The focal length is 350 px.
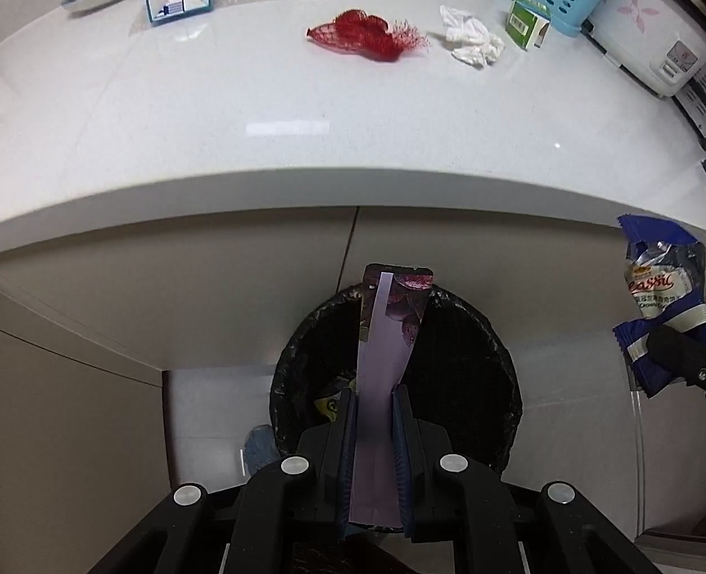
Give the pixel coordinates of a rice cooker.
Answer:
(657, 36)

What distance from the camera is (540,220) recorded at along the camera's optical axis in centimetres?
28.9

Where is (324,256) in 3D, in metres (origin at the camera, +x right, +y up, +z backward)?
(-0.027, 0.029, -0.328)

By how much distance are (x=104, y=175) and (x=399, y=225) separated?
0.739ft

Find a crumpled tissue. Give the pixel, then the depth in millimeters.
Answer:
(471, 39), 238 millimeters

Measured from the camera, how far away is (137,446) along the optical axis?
599 millimetres

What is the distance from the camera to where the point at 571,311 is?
2.095 ft

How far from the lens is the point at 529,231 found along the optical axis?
0.306 m

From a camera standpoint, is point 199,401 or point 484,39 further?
point 199,401

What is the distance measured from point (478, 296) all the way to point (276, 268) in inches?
11.44

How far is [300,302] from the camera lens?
1.445 ft

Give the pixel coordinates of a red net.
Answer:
(369,36)

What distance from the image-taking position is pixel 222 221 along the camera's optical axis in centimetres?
25.2

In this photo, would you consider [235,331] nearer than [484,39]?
No

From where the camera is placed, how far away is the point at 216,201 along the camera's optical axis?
0.195m

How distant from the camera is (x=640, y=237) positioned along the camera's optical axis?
121mm

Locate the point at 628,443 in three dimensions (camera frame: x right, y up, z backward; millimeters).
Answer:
(1149, -624, -999)

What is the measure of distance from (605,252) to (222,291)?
0.469 meters

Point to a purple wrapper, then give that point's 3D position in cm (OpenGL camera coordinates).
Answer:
(387, 337), at (1.3, -1.9, -13.0)

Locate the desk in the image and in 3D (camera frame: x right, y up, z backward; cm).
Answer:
(206, 132), at (-8.9, 9.5, -18.3)

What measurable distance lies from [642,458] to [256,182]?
5.618ft

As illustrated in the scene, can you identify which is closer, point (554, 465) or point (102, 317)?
point (102, 317)

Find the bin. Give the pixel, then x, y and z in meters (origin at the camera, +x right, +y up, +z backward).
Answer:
(454, 365), at (0.142, -0.108, -0.462)
